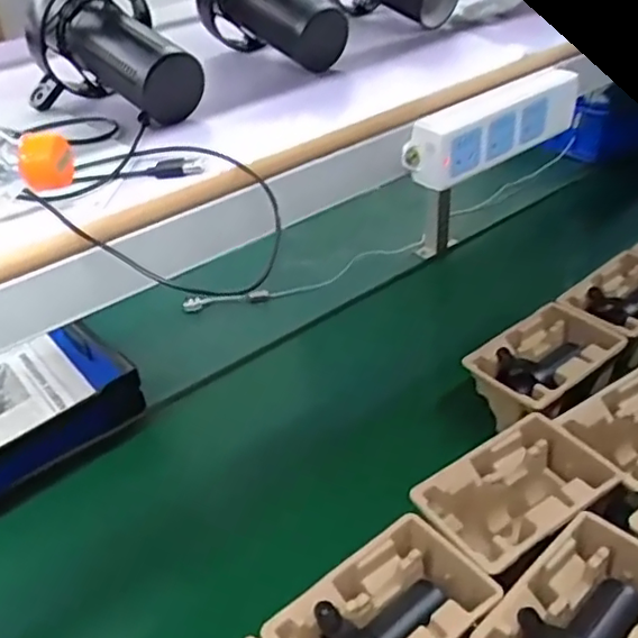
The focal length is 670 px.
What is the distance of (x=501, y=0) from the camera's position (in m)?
0.623

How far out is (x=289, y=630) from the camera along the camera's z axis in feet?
2.316

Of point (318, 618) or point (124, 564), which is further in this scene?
point (124, 564)

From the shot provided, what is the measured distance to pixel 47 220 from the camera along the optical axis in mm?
391

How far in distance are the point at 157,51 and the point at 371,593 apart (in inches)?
23.33

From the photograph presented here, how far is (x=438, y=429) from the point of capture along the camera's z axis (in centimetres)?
119.3

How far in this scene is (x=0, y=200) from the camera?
0.404m

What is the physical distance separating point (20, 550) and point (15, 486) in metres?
0.120

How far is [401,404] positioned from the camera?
116.9cm

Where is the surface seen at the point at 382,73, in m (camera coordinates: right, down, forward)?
(0.055, -0.212, 0.583)

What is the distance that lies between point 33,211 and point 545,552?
620mm

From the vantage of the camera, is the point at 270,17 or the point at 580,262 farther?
the point at 580,262

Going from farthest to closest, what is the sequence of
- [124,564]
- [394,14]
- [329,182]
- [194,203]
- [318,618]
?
[124,564] → [318,618] → [394,14] → [329,182] → [194,203]

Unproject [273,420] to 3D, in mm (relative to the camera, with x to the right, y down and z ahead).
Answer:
(-88, 196, 1302)

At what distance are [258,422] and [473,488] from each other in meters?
0.546

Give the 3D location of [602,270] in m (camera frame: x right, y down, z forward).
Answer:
(0.469, -0.081, 1.115)

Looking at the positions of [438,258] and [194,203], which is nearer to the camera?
[194,203]

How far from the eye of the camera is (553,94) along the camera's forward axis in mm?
551

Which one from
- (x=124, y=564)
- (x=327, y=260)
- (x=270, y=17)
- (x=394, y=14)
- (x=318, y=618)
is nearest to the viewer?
(x=270, y=17)

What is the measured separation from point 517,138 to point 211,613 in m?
1.040

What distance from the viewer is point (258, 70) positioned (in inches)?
24.69

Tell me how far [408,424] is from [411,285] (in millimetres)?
304

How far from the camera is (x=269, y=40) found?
0.586 meters
